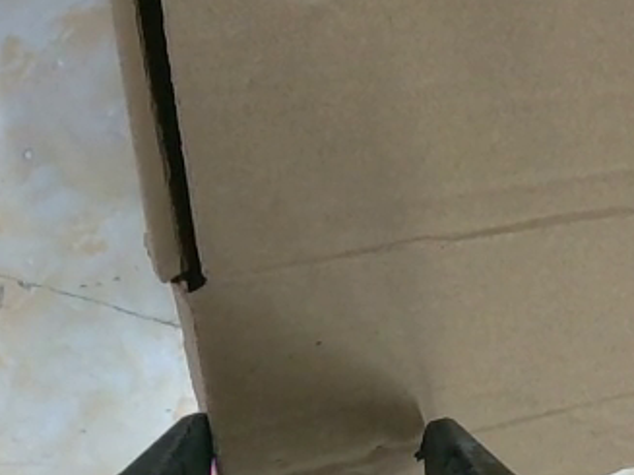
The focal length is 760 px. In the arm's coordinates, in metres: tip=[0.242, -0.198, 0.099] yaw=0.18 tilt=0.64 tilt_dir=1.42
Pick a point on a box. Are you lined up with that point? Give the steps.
Box: pixel (549, 161)
Spot straight below the gripper: (328, 439)
Gap right in the picture ≈ 0.044 m
Gap up in the picture ≈ 0.053 m
Picture right, in the arm's axes = (cos(yaw), sin(yaw)) = (cos(0.18), sin(0.18)) = (0.984, 0.179)
Picture up, in the arm's axes = (-sin(yaw), cos(yaw)) = (-0.179, 0.984)
Move = gap right × picture right + gap up × picture up = 0.044 × (0.984, 0.179) + 0.053 × (-0.179, 0.984) = (0.034, 0.060) m
Target = tip + move = (0.242, -0.198) + (0.034, 0.060) = (0.276, -0.138) m
Length of the move = √(0.034² + 0.060²) = 0.069 m
Lined up (within 0.02 m)? 0.069 ≥ 0.02, so no
